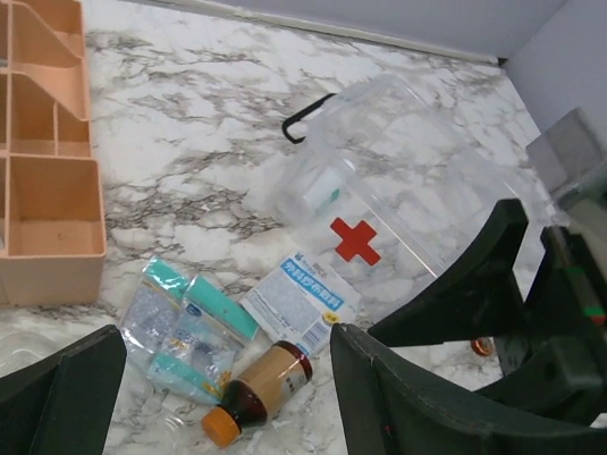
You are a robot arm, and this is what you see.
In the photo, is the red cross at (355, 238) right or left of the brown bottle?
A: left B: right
B: right
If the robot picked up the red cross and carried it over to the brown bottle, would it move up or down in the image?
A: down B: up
A: down
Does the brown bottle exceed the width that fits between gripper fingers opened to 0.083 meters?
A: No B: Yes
A: No
